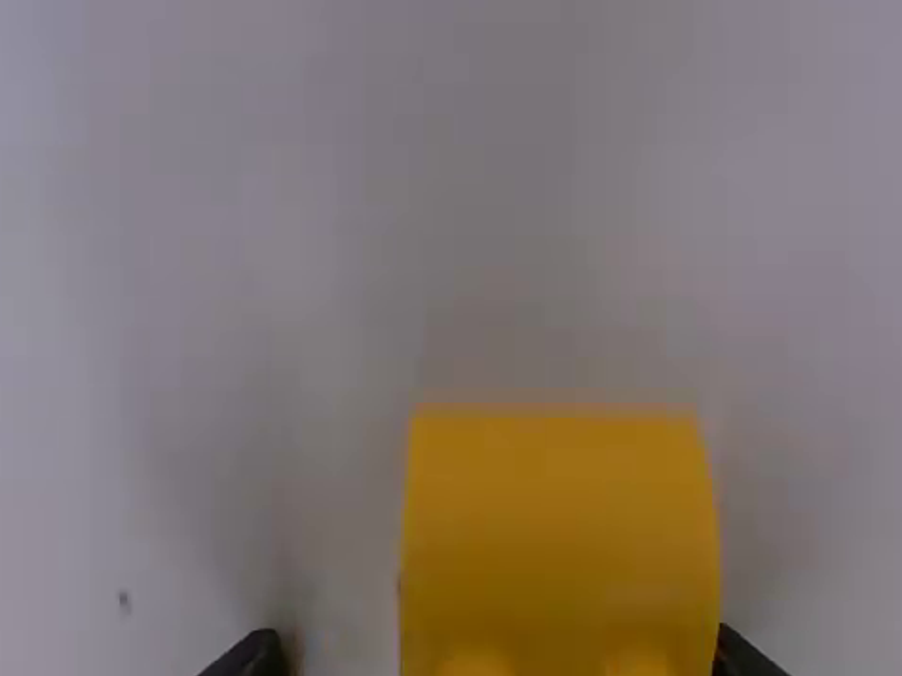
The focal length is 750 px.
- the yellow block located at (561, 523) lateral offset from jaws: right by 7 millimeters
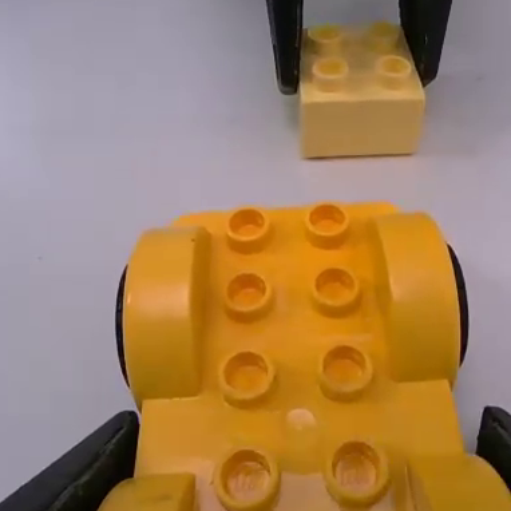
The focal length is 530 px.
- the yellow block located at (361, 123) lateral offset from jaws: right by 13 millimeters
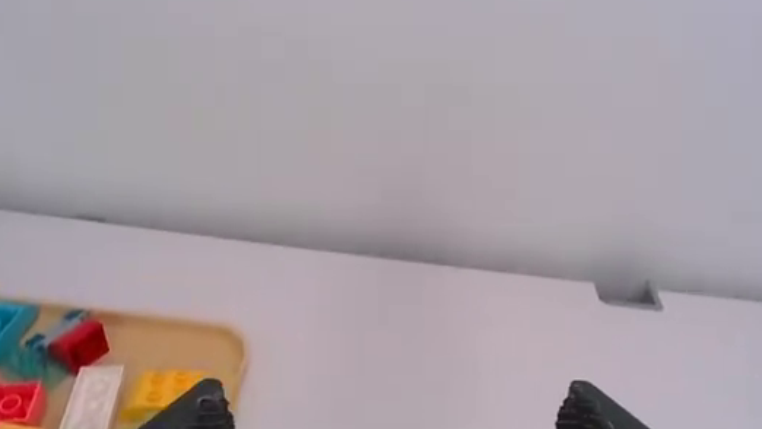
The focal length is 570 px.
- the white block located at (91, 403) lateral offset from jaws: left by 218 millimeters
